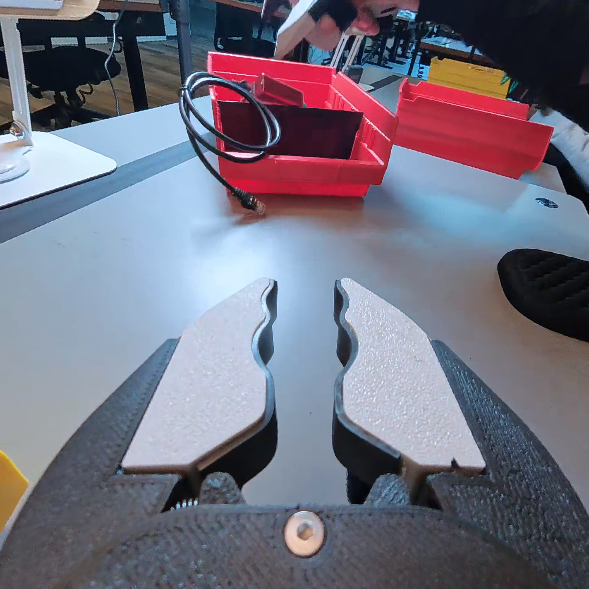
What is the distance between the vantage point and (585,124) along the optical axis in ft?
1.158

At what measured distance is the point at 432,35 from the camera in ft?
10.195

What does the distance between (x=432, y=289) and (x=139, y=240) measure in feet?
0.955

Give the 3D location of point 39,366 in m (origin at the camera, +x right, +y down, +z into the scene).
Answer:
(-0.162, 0.047, 0.217)

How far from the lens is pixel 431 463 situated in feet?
0.202

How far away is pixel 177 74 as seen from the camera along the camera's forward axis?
3917mm

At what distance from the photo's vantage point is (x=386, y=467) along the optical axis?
0.211 feet

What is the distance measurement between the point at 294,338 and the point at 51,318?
17.7 centimetres

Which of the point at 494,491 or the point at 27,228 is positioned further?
the point at 27,228

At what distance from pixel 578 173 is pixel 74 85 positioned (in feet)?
7.832

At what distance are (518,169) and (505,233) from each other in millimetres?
290

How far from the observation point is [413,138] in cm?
66.5

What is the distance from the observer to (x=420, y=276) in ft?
1.118

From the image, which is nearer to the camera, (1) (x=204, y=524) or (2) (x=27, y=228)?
(1) (x=204, y=524)

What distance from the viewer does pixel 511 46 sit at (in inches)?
13.25

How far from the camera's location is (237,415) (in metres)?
0.072

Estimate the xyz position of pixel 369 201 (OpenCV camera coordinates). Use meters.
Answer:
(0.103, -0.125, 0.458)

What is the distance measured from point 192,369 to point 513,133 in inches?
28.85

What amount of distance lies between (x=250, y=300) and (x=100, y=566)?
76mm

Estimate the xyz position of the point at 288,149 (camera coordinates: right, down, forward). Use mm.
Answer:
(-6, -191, 452)
